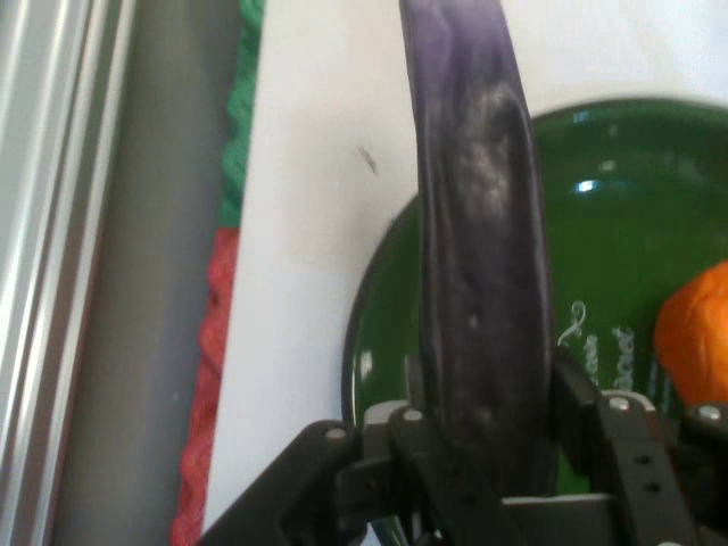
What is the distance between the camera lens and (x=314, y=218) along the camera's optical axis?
0.325 m

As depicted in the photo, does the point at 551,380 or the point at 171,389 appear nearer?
the point at 551,380

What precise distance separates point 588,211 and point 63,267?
307 millimetres

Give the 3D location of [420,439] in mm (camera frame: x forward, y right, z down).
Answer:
(124, 10, 30)

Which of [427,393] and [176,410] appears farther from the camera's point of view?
[176,410]

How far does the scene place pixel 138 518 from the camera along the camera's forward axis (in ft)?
1.719

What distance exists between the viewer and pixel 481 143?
0.166m

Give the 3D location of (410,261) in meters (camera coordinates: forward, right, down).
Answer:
(0.285, 0.019, -0.005)

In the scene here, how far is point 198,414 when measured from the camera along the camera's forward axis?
527 millimetres

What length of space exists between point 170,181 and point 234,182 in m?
0.061

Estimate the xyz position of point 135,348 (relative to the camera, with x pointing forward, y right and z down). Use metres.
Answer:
(0.530, -0.175, 0.059)

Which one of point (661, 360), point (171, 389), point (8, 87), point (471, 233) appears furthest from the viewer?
point (171, 389)

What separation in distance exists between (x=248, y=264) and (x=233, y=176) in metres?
0.249

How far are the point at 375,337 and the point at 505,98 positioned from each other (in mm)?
135

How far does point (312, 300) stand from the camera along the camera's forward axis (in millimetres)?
316

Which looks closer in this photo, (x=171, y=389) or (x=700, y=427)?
(x=700, y=427)

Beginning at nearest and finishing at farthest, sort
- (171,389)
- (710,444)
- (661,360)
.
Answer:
(710,444)
(661,360)
(171,389)

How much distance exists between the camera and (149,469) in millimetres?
538

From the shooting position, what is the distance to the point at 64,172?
1.406ft

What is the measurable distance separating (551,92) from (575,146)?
0.141 ft

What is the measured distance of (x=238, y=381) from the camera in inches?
12.35

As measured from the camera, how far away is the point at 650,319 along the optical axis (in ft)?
0.923

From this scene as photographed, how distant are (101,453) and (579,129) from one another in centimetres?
39.4
